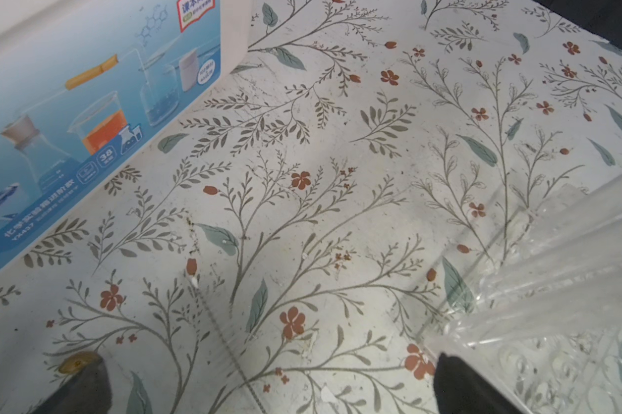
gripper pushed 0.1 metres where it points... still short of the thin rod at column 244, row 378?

nope

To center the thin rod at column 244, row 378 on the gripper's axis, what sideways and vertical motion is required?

0.6 inches left, then 3.2 inches down

